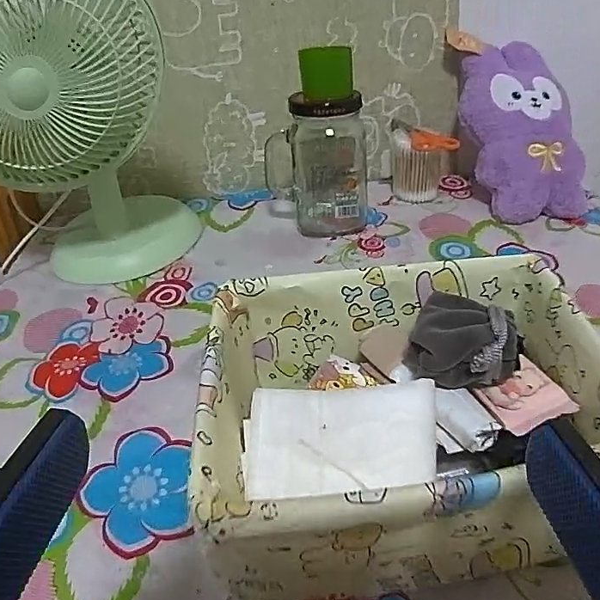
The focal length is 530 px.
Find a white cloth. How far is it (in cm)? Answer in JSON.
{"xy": [348, 440], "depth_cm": 22.3}
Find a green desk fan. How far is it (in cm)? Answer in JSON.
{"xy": [42, 64], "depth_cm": 34.2}
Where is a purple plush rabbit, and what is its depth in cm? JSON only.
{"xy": [515, 110], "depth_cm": 52.2}
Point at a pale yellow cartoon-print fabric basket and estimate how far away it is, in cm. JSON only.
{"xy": [358, 544], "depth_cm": 18.1}
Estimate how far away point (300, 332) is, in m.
0.31
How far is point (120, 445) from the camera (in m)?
0.32
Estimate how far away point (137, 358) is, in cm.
39.4
